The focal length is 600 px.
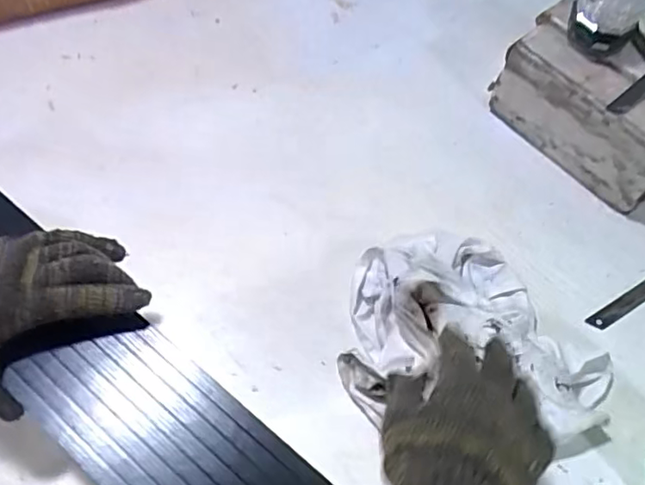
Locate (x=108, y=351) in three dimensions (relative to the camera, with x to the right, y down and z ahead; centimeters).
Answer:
(-15.5, 8.0, 44.7)

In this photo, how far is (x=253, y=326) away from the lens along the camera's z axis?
571 mm

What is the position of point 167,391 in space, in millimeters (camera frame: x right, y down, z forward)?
(-110, 106, 432)

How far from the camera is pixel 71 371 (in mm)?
439

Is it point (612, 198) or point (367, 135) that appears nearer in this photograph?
point (612, 198)

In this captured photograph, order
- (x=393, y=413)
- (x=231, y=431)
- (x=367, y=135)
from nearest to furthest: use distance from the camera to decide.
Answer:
1. (x=393, y=413)
2. (x=231, y=431)
3. (x=367, y=135)

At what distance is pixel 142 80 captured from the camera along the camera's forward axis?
74.3 cm

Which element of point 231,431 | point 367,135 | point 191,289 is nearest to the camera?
point 231,431

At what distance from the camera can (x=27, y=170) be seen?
0.656 m

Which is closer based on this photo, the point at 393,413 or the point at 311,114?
the point at 393,413

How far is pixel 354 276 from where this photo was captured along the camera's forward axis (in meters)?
0.588

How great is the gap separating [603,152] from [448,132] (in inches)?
6.69

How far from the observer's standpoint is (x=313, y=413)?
1.729ft

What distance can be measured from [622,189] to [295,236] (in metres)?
0.345

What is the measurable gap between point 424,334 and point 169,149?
0.369 m

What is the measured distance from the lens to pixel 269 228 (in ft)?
2.094

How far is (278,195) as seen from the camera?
66.2cm

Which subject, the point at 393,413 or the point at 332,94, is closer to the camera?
the point at 393,413

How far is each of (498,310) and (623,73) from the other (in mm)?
287

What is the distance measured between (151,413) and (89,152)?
13.99 inches

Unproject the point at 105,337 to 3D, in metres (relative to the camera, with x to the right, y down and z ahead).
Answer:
(-0.159, 0.070, 0.450)

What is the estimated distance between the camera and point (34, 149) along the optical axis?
0.669 m

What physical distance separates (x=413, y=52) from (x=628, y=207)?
0.319 metres
